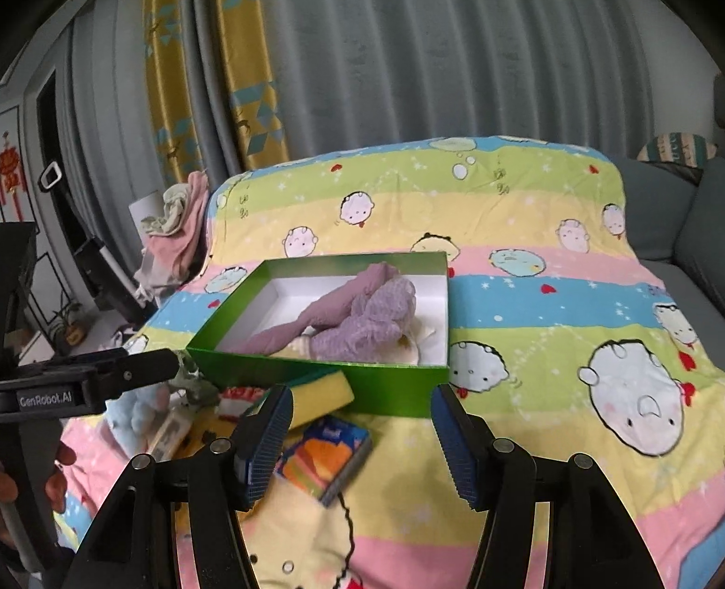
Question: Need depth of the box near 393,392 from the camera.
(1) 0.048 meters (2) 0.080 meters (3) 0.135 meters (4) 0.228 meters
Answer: 4

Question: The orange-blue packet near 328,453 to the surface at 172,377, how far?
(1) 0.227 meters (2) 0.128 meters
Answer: 2

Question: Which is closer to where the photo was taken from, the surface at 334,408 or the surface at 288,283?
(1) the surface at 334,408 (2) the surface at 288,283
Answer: 1

